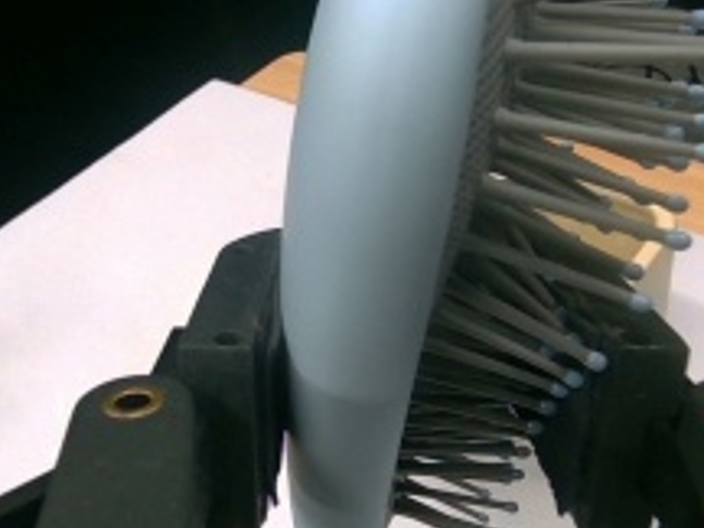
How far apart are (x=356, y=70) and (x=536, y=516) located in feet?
0.97

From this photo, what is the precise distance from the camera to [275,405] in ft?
0.28

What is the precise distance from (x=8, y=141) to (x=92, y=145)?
0.552 ft

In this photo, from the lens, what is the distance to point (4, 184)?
1.22 meters

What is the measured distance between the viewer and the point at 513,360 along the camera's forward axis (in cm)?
9.2

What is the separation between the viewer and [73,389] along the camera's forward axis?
0.43 meters

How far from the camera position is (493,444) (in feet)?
0.33

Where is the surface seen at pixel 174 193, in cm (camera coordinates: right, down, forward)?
(-14.0, -5.5, 55.5)

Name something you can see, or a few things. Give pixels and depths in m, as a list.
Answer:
- hairbrush (396, 187): 0.065 m

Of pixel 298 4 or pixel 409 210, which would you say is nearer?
pixel 409 210

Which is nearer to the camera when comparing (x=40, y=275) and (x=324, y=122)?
(x=324, y=122)

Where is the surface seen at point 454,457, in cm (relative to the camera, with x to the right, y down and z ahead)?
(1.5, 2.8, 10.2)

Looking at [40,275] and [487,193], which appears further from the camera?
[40,275]

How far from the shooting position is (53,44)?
1219 millimetres

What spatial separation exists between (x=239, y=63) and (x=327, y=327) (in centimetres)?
158.7

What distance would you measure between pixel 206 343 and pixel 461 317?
3.2 centimetres

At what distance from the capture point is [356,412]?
0.08m

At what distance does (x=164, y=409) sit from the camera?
72mm
